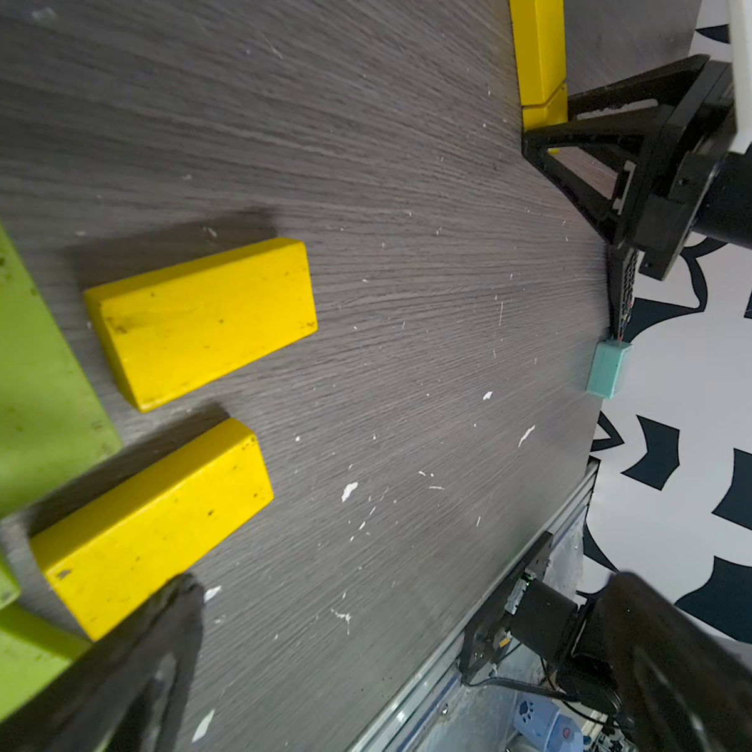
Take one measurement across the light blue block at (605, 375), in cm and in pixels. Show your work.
Real span ≈ 6.6 cm
Edges: (600, 396), (615, 340)
Span in pixels = sqrt((615 - 600)^2 + (396 - 340)^2) = 58 px
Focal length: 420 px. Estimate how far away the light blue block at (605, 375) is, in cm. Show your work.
Depth = focal length * real span / span in pixels = 420 * 6.6 / 58 = 47.8 cm
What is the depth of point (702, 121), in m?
0.183
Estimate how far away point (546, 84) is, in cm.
22.8
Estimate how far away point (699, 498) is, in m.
0.614
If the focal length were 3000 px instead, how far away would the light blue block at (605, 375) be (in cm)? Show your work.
Depth = focal length * real span / span in pixels = 3000 * 6.6 / 58 = 341.4 cm
